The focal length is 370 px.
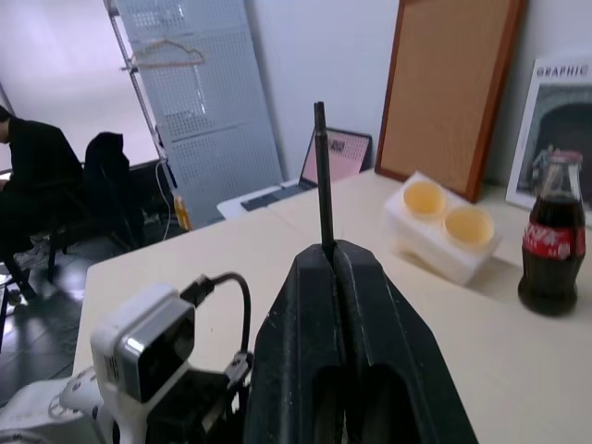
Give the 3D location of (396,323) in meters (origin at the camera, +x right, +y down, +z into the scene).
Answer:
(0.019, 0.018, 0.065)

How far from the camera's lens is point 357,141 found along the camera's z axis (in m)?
1.035

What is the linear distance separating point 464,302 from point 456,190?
1.004 ft

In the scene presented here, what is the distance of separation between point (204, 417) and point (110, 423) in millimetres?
67

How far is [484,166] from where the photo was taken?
643 mm

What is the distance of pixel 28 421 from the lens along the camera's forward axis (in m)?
0.244

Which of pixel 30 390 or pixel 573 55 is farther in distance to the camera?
pixel 573 55

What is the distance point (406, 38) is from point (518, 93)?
0.251 metres

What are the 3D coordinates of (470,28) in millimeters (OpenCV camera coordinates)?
(308, -332, 619)

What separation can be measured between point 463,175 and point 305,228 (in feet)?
1.006

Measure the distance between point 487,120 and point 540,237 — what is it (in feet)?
1.061

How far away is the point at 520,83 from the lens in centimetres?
61.1

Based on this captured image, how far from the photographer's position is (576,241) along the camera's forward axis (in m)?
0.358

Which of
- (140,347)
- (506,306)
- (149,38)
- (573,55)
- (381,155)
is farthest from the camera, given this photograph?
(149,38)

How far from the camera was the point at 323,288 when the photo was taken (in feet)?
0.238

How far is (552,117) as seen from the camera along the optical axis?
0.557 metres

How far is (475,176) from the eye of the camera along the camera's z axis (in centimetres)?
64.6

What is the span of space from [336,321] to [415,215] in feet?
1.402

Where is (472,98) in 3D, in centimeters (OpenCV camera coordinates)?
(31.8, -21.6, 63.4)

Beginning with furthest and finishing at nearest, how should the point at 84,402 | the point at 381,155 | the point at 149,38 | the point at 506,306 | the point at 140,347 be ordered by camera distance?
1. the point at 149,38
2. the point at 381,155
3. the point at 506,306
4. the point at 84,402
5. the point at 140,347

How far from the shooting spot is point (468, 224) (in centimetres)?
44.8

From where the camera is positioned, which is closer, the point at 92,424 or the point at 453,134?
the point at 92,424

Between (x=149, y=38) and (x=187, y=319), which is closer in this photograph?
(x=187, y=319)
